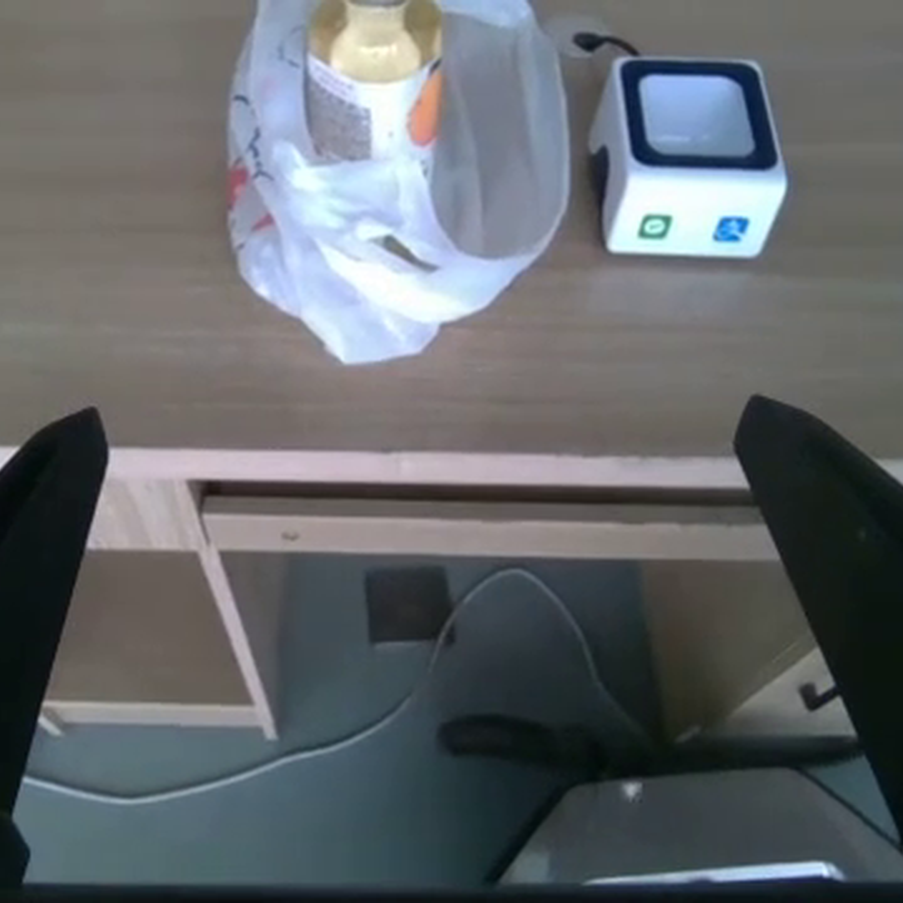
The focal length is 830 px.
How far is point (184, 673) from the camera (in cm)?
99.2
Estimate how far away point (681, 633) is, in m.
1.017
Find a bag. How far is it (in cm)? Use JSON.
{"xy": [472, 216], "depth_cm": 50.5}
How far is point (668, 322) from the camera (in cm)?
48.9
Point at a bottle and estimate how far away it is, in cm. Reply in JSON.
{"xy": [372, 36], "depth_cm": 39.7}
